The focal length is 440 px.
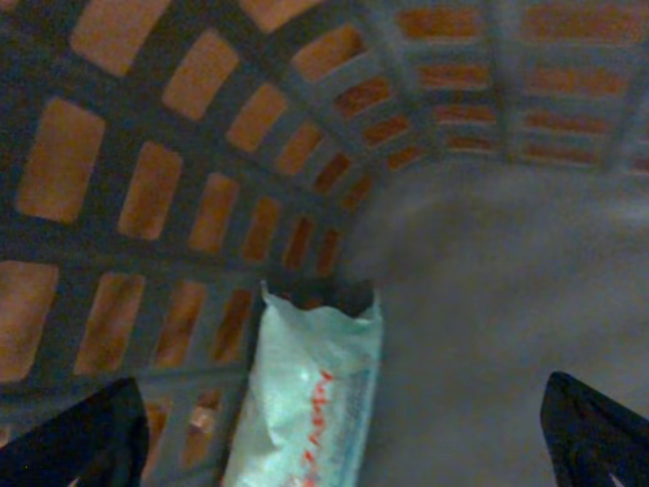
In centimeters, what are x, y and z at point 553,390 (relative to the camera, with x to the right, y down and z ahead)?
(4.6, 2.9, 8.5)

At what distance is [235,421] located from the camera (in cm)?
16.6

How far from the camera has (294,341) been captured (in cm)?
16.2

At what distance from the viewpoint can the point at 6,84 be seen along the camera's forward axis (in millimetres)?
87

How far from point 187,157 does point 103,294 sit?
0.04 metres

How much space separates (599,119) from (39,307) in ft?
0.52

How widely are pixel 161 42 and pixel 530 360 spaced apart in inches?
6.50

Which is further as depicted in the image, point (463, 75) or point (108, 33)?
point (463, 75)

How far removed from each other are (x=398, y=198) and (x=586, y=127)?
0.08 m

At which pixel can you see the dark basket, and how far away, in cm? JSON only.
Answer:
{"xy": [115, 161], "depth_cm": 10.9}

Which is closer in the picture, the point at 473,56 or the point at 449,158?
the point at 473,56

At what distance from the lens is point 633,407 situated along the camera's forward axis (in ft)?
0.50

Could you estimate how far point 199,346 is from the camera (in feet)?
0.48

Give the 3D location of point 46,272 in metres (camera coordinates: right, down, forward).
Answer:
(-0.063, 0.007, 0.103)

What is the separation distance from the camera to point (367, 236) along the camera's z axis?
0.20 meters

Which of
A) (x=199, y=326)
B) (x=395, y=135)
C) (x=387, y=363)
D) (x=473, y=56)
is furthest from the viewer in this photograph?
(x=387, y=363)

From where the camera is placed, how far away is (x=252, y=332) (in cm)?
16.6

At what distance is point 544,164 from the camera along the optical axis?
0.17 metres
